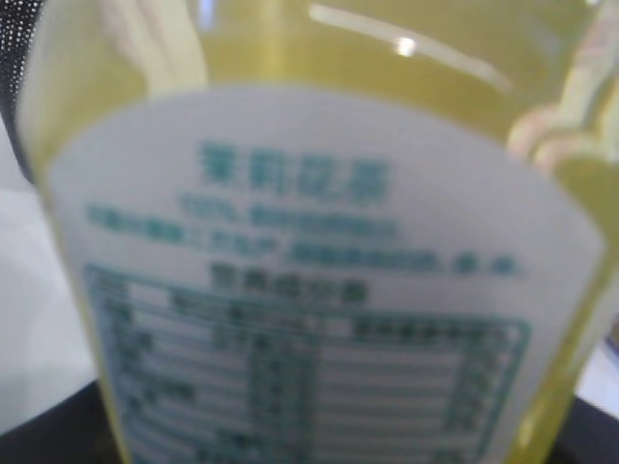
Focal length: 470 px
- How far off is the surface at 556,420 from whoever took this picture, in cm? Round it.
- 7 centimetres
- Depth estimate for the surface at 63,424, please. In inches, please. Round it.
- 3 inches
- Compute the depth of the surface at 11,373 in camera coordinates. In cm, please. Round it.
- 15 centimetres
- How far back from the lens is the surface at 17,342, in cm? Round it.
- 16 centimetres
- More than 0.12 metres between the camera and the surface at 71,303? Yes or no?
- yes
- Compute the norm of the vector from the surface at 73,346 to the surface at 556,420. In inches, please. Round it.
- 6 inches
